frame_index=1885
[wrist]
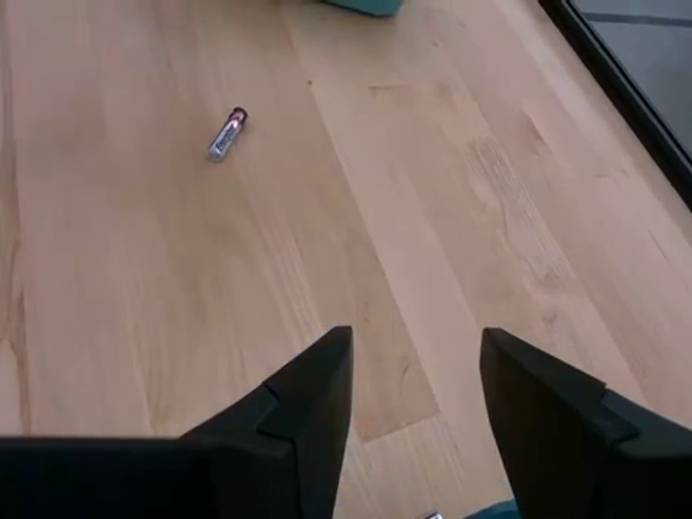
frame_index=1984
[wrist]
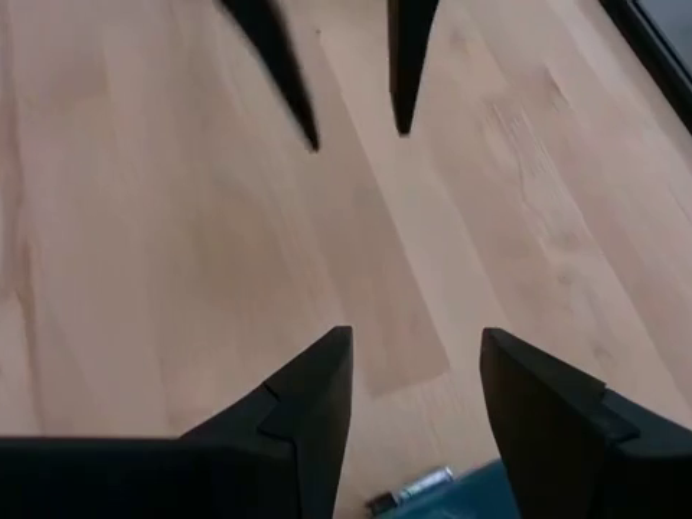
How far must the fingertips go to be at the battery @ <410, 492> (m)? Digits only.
0.141
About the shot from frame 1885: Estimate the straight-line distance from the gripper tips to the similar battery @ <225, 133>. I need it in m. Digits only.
0.244
